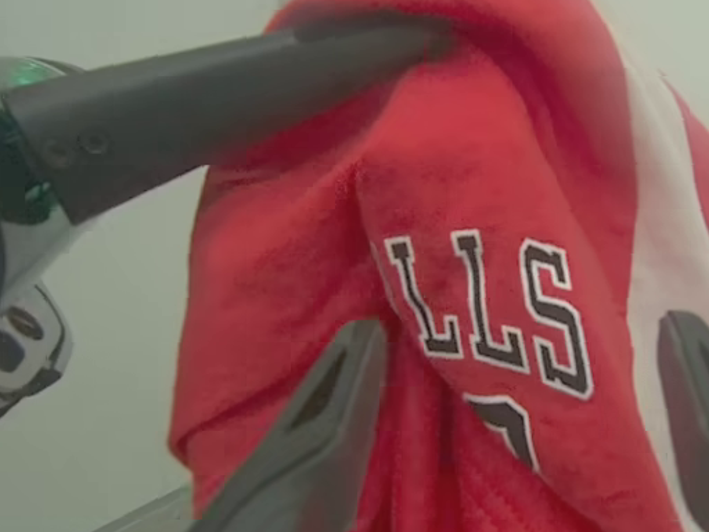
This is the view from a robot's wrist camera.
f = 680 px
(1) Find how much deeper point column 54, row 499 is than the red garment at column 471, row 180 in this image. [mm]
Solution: 715 mm
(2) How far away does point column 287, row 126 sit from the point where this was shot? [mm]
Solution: 134 mm
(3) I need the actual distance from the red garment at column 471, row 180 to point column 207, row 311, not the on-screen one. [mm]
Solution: 55 mm
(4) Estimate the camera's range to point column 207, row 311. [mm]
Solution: 134 mm
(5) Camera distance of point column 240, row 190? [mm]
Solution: 140 mm
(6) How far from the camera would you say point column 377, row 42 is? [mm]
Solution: 128 mm
